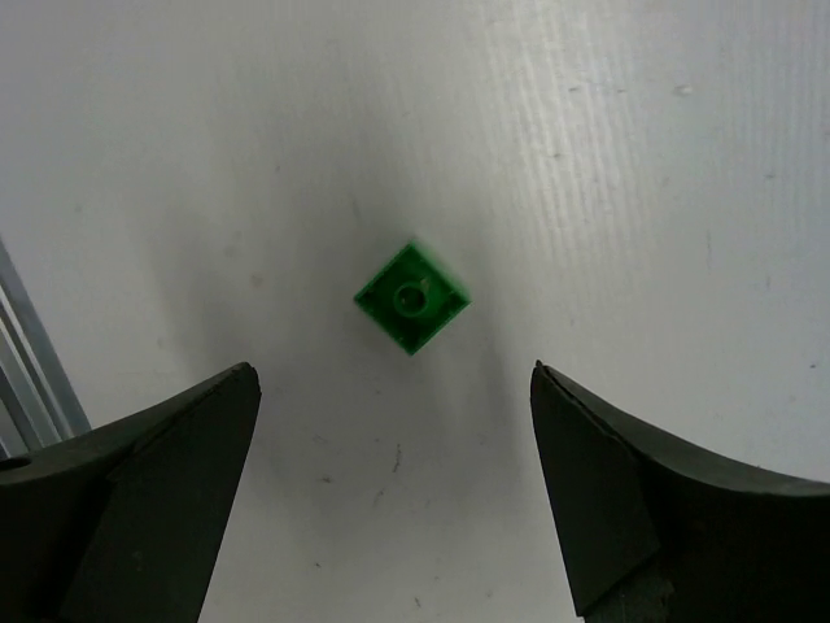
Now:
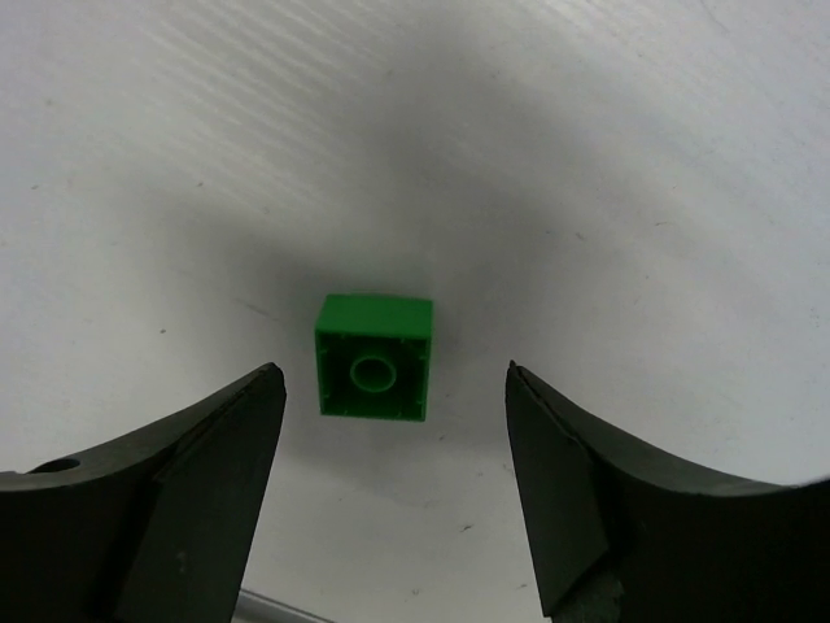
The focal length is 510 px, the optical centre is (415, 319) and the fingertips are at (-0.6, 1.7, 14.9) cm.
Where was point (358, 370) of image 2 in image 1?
[398, 297]
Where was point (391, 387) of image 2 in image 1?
[423, 312]
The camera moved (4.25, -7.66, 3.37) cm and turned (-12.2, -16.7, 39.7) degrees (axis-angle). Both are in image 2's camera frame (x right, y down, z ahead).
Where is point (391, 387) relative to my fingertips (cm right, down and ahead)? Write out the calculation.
In image 1: (423, 312)
Lens distortion: small
With the camera's turn undone = (423, 312) rotated by (12.2, 16.7, -39.7) degrees = (522, 151)
Disparity in y = 151 − 387 = -236 px
Pixels from centre = 151 − 319 = -168 px
Depth = (focal length × move down − pixels from centre × move ahead) ÷ disparity = (510 × (-7.66) − (-168) × 3.37) ÷ (-236) = (-3906.6 − (-566.16)) ÷ (-236) = -3340.44 ÷ (-236) = 14.2 cm
Right of the camera = (x − centre x) × depth ÷ focal length = (391 − 415) × 14.2 ÷ 510 = -0.7 cm
Down from the camera = (y − centre y) × depth ÷ focal length = (387 − 319) × 14.2 ÷ 510 = 1.9 cm
From the fingertips = (right, down, depth) − fingertips = (-0.7, 1.9, 14.2) − (-0.6, 1.7, 14.9) = (-0.1, 0.2, -0.7) cm
Between the fingers? yes
